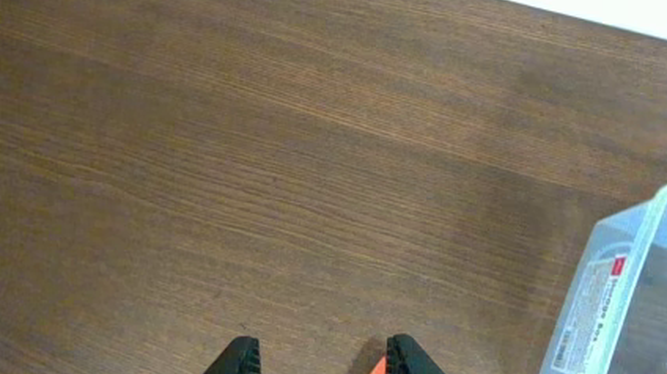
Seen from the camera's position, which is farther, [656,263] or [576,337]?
[656,263]

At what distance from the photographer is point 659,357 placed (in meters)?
0.381

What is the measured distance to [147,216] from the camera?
0.401 metres

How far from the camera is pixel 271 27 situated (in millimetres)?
435

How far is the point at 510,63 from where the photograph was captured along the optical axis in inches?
16.89

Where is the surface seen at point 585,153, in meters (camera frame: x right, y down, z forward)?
(0.204, -0.027, 0.413)

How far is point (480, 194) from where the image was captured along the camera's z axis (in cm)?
40.6

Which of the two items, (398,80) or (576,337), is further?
(398,80)

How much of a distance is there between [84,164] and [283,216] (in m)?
0.168

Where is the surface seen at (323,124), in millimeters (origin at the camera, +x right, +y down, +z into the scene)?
(-8, -51, 417)

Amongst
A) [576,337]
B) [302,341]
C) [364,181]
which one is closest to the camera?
[576,337]

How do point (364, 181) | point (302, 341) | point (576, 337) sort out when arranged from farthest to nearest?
point (364, 181), point (302, 341), point (576, 337)

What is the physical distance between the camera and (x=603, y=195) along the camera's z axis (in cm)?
40.6

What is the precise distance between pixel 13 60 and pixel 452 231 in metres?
0.393

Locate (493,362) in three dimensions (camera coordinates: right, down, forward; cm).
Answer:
(11.8, 13.0, 38.0)

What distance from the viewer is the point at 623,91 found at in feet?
1.391

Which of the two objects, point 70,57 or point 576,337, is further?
point 70,57

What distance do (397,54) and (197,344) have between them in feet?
0.926

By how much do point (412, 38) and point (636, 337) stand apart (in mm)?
292

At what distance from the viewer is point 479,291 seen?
0.390m

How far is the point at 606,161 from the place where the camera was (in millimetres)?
412

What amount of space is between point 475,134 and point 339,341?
0.197 m

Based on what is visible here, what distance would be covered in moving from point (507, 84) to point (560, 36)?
0.216 ft
